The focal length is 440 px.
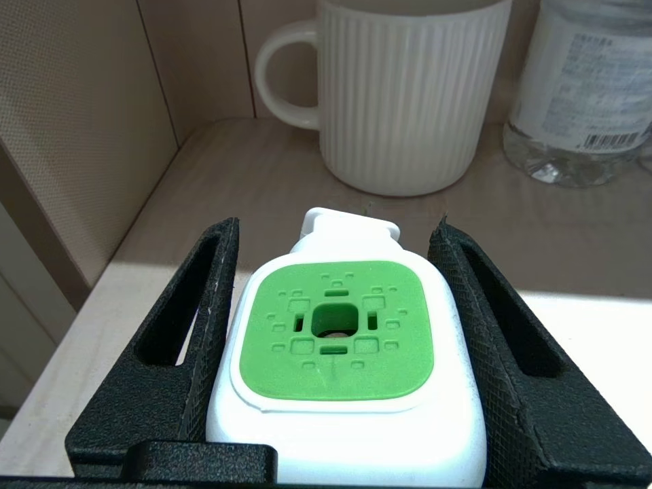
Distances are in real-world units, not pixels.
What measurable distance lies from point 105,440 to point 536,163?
0.834ft

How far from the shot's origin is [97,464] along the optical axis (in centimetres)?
5.9

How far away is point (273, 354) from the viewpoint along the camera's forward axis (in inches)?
2.99

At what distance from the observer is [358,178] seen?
251 millimetres

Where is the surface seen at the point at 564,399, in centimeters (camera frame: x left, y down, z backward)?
(-3.7, 2.4, -7.1)

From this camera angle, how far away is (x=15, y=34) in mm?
155

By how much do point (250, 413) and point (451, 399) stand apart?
0.032 metres

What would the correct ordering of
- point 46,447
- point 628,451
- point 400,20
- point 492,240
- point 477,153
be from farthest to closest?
point 477,153, point 492,240, point 400,20, point 46,447, point 628,451

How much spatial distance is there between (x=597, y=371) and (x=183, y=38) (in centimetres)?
28.4

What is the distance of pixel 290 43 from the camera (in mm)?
230

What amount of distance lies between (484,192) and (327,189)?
0.088 m

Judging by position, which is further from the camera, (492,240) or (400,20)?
(492,240)

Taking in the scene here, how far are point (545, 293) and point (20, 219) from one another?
229mm

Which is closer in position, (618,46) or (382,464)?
(382,464)

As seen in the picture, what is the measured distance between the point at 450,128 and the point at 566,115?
58 mm

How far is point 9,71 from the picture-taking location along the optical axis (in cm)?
15.3

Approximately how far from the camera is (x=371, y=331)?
7.9cm

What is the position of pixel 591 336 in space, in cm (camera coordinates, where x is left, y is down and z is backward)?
(-10.6, 3.7, -18.2)

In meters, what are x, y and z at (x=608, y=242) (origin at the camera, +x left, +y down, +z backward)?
(-0.137, -0.001, -0.222)

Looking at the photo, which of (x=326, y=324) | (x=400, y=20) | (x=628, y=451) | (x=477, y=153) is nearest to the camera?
(x=628, y=451)

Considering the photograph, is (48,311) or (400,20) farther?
(48,311)

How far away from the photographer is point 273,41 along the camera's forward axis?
0.231m

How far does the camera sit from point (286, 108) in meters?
0.257
